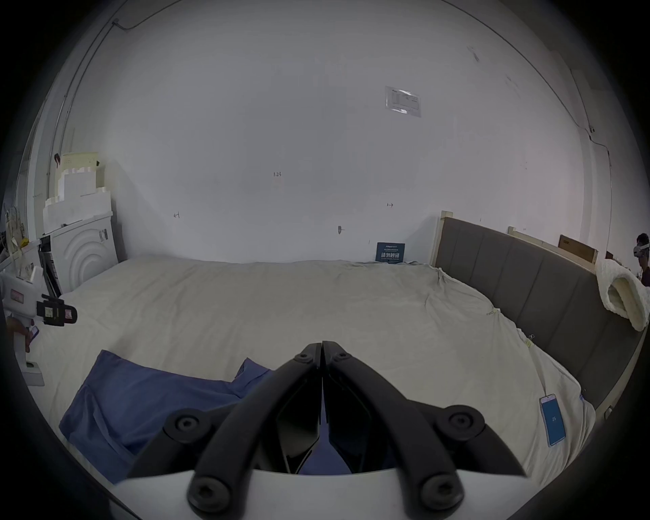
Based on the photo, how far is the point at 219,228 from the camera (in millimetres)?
955

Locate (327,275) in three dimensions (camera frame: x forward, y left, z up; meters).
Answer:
(0.855, -0.011, -0.065)

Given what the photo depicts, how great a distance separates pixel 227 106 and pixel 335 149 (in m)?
0.655

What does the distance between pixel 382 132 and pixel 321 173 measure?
405mm

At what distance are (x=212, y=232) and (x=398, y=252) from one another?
1.079 meters

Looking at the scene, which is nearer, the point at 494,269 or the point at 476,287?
the point at 494,269

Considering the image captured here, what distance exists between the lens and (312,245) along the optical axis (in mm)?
1032

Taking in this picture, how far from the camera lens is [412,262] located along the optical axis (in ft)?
3.419

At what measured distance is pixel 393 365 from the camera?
1.262ft

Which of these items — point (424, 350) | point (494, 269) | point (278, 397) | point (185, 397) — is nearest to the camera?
point (278, 397)

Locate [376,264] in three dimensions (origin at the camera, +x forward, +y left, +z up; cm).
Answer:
(98.8, -26.7, -2.2)

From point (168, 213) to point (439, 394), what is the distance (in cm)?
145.3

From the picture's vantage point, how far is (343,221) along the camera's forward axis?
1003 millimetres

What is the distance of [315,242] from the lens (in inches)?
40.46

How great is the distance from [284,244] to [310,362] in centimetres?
96.8

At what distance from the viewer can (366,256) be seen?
107.6 cm

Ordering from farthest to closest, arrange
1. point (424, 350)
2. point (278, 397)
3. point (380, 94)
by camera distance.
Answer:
point (380, 94) > point (424, 350) > point (278, 397)

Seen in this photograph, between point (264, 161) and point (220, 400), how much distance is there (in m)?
0.981

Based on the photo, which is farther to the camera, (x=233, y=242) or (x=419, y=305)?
(x=233, y=242)

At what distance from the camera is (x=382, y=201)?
0.979 m

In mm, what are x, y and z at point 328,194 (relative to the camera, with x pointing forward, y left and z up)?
(948, -18, 339)

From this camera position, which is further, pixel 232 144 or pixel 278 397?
pixel 232 144

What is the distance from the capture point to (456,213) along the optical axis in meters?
1.024
